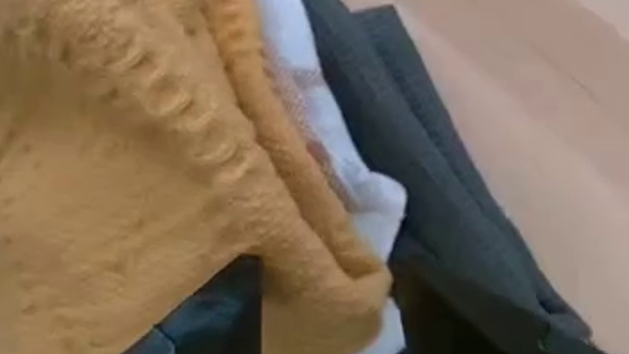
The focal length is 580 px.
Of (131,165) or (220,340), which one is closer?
(220,340)

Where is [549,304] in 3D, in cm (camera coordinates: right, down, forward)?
(7.6, 4.1, 19.1)

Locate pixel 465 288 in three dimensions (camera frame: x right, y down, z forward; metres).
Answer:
(0.023, 0.017, 0.089)

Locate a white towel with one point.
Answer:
[336,179]

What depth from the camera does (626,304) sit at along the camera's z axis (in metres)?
0.194

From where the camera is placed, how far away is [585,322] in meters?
0.193

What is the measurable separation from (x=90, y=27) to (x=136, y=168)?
3.1 cm

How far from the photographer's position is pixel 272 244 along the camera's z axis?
0.376 feet

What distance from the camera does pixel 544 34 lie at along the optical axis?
0.714 feet

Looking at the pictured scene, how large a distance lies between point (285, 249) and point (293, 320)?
16 millimetres

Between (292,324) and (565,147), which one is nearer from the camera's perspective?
(292,324)

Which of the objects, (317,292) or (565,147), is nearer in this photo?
(317,292)

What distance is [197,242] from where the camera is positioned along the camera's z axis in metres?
0.121

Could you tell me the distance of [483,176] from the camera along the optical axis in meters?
0.209

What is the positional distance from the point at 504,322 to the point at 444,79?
154 mm

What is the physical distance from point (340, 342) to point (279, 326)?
14 millimetres

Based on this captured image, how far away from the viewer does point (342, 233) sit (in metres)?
0.129

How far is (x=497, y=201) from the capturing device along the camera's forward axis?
207 millimetres
